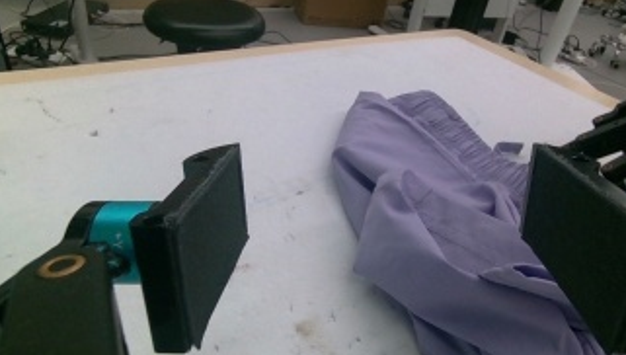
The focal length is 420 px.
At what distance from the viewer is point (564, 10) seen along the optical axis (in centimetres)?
199.3

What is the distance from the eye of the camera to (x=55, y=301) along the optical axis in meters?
0.060

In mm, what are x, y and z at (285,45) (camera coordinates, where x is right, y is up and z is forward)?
(-30, 151, 487)

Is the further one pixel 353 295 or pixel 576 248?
pixel 353 295

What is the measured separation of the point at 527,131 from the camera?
1.304 feet

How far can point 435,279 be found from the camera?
0.192 m

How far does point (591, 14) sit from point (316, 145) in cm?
429.6

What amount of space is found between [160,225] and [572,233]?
79 mm

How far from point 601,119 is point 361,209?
19.5 cm

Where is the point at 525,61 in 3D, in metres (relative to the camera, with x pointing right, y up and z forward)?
(0.302, 0.165, 0.573)

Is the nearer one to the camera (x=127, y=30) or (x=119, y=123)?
(x=119, y=123)

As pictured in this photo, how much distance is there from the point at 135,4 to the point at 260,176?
7.650ft

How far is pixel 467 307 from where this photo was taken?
18.4cm

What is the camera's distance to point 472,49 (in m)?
0.581

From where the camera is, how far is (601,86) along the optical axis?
8.050 ft

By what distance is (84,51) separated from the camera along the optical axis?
1.624m

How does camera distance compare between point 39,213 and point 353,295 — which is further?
point 39,213
